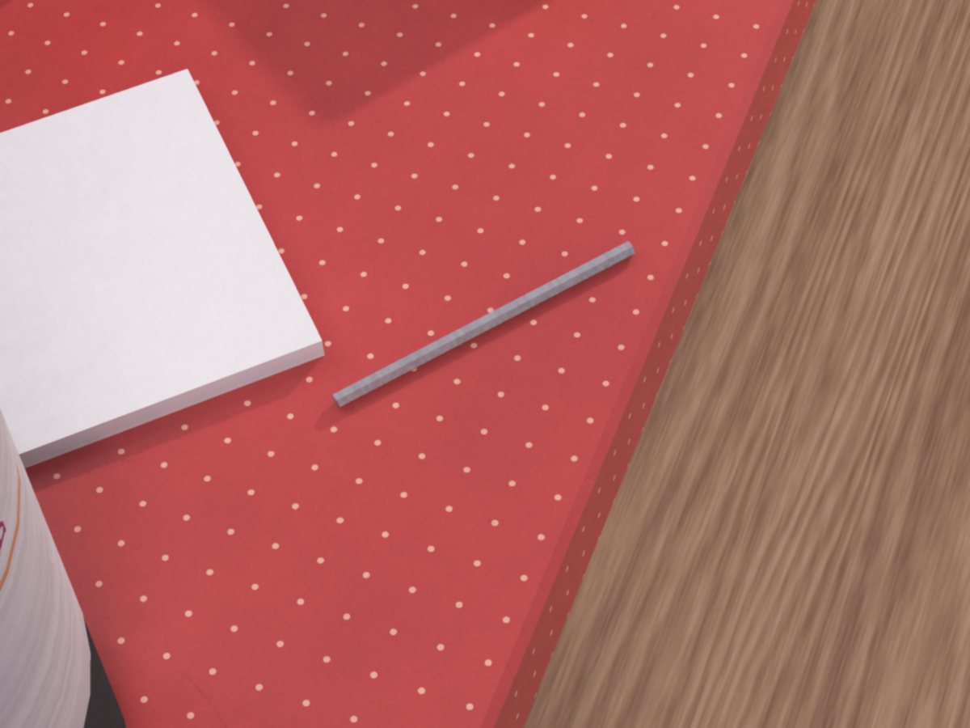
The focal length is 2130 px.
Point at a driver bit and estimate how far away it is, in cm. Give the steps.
Location: (482, 324)
Edge pixels: (334, 402), (632, 247)
Apparent span = √((632 − 334)² + (402 − 247)²) = 336 px
Actual span ≈ 7.2 cm
Depth = focal length × actual span / apparent span = 2130 × 7.2 / 336 = 45.6 cm
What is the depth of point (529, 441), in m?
0.423
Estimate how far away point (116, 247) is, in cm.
44.9
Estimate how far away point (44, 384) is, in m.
0.429
